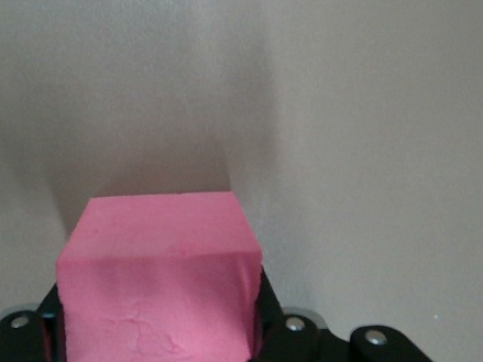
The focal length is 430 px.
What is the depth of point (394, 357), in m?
0.099
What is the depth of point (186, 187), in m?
0.181
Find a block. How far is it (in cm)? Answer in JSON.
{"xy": [158, 270], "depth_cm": 12.2}
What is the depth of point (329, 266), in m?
0.192
